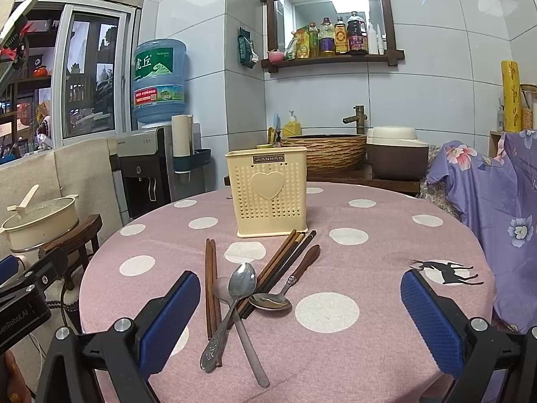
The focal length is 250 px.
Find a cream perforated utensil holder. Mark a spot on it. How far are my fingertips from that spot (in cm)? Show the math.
Where the fingertips would meet: at (301, 269), depth ≈ 12.9 cm
Cream perforated utensil holder: at (266, 179), depth ≈ 42.2 cm
Forward = object depth - fingertip depth = 42.2 - 12.9 = 29.3 cm
Right of the fingertips ≈ -5.8 cm
Down from the fingertips ≈ -7.3 cm
Distance = sqrt(forward^2 + right^2 + down^2) = sqrt(29.3^2 + (-5.8)^2 + (-7.3)^2) = 30.7 cm
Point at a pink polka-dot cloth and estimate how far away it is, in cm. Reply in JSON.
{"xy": [349, 366], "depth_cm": 18.1}
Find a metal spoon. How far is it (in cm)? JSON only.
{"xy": [243, 278], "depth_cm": 28.7}
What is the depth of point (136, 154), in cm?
87.7
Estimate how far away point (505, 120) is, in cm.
83.8
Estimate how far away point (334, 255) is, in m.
0.378
